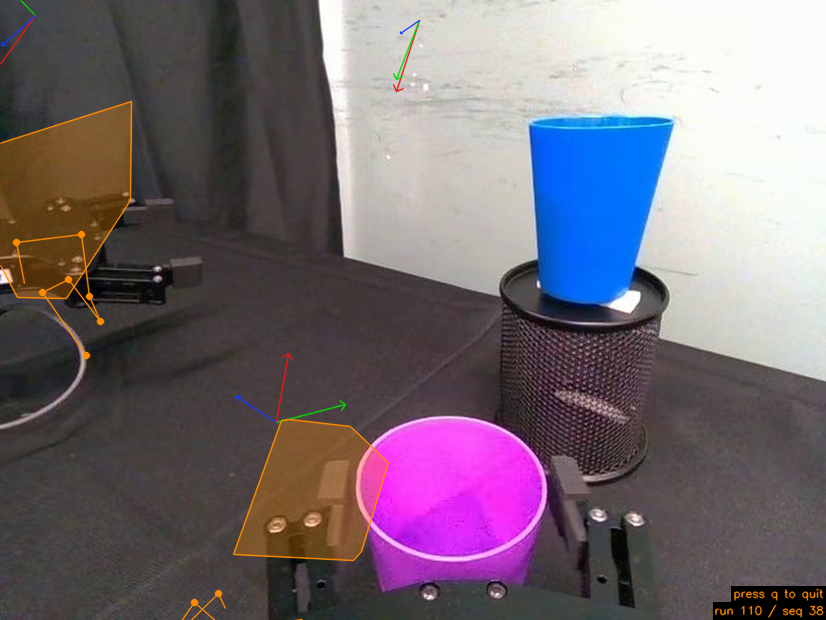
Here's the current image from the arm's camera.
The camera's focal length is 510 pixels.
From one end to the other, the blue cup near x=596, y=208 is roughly 4 inches.
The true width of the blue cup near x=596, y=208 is 2 inches.
